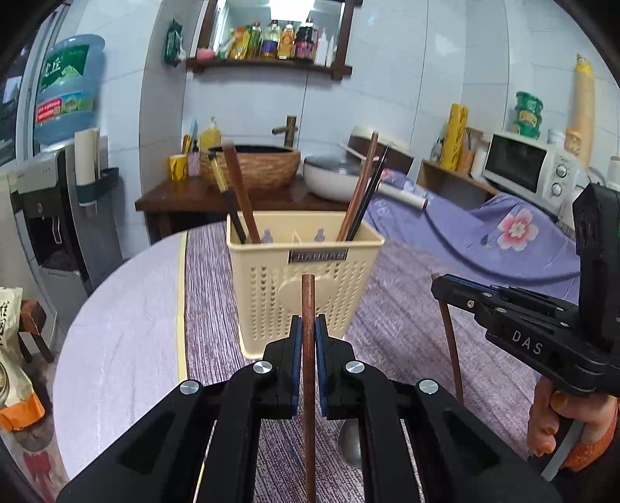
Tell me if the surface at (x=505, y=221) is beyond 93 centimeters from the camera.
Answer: No.
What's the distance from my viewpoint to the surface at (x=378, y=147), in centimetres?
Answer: Estimated at 86.3 centimeters.
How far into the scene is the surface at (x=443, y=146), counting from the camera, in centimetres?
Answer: Looks like 100.1 centimeters.
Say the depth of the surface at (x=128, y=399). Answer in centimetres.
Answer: Depth: 16.9 centimeters.
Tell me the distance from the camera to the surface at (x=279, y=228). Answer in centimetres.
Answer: About 25.1 centimeters from the camera.
